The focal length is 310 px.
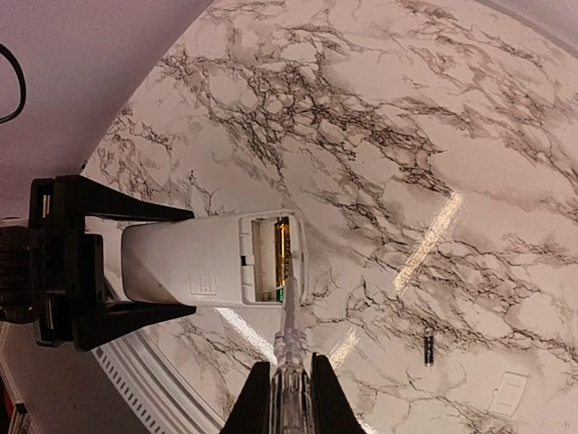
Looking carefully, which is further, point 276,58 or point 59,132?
point 59,132

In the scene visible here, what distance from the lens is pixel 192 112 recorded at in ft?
1.487

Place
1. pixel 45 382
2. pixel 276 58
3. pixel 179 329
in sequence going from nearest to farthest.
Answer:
pixel 179 329 < pixel 276 58 < pixel 45 382

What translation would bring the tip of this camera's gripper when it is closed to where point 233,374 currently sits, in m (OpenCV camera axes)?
(-0.062, 0.144, 0.251)

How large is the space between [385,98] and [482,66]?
0.495 ft

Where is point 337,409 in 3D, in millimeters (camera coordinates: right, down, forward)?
(13, 46, 64)

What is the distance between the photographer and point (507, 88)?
306mm

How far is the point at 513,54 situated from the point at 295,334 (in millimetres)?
460

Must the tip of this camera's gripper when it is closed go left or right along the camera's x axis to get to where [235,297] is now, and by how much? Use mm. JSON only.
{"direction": "left", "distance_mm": 28}

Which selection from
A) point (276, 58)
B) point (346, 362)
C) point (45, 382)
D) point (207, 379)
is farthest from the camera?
point (45, 382)

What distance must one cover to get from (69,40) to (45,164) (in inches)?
9.95

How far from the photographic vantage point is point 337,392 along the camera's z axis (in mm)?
71

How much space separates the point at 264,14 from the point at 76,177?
451 millimetres

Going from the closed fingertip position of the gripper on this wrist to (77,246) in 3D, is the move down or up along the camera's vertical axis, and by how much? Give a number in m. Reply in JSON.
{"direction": "up", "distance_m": 0.032}

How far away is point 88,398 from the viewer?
0.411 metres

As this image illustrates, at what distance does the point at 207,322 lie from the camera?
37.1cm

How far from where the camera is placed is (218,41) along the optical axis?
47.6 cm

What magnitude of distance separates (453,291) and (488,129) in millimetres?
195

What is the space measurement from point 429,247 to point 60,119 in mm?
654

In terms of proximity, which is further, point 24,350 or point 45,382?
point 24,350

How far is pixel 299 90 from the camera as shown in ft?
1.311

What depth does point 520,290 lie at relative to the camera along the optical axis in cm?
26.2

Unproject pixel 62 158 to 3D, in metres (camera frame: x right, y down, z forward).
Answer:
(-0.457, -0.117, 0.532)

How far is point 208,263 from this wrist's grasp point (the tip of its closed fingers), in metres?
0.093

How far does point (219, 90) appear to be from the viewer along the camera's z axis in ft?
1.461

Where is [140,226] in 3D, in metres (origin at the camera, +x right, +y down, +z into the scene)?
(-0.095, 0.008, 0.196)

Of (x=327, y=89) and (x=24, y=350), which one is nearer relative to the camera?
(x=327, y=89)
